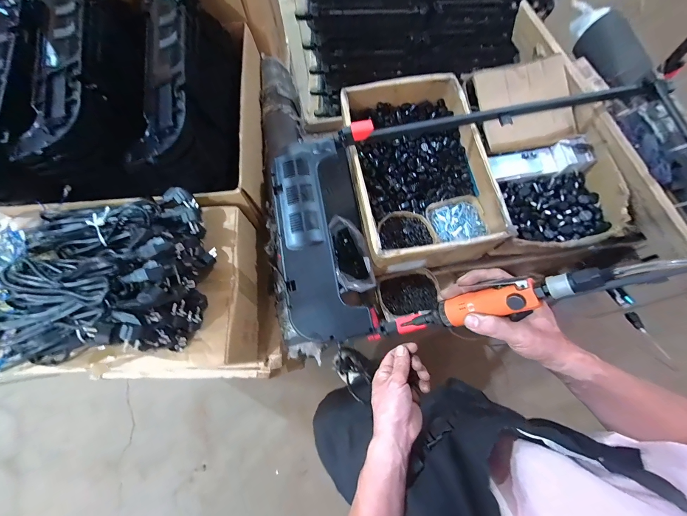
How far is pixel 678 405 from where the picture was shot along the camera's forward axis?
346 mm

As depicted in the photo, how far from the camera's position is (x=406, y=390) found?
456mm

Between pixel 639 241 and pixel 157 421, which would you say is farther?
pixel 157 421

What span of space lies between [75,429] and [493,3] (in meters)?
2.768

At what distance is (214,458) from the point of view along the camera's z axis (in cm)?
136.5

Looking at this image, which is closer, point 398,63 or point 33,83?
point 33,83

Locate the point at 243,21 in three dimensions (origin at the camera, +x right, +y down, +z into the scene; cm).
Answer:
(-27.6, -64.9, 79.4)

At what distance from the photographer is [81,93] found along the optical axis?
549mm

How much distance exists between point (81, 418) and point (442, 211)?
178.9 cm

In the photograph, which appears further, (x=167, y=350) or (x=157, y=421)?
(x=157, y=421)

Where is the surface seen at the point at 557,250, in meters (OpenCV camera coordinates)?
(0.549, -0.020, 0.740)

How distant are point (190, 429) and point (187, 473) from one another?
0.173 m

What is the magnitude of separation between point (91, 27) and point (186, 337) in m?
0.660

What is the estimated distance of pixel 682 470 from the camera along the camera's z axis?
9.53 inches

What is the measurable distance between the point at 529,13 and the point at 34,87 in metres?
1.365

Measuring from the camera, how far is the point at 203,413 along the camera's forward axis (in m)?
1.416

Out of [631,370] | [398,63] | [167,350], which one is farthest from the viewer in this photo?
[398,63]

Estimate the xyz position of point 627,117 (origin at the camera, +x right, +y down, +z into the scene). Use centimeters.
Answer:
(81.6, -40.2, 83.0)

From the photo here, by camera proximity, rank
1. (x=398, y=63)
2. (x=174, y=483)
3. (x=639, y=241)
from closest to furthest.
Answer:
(x=639, y=241) → (x=174, y=483) → (x=398, y=63)

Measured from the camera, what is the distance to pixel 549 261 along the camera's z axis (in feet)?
2.913

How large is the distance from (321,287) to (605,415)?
1.559 ft

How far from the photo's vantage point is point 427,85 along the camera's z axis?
90.1 centimetres

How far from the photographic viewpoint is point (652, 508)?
8.55 inches
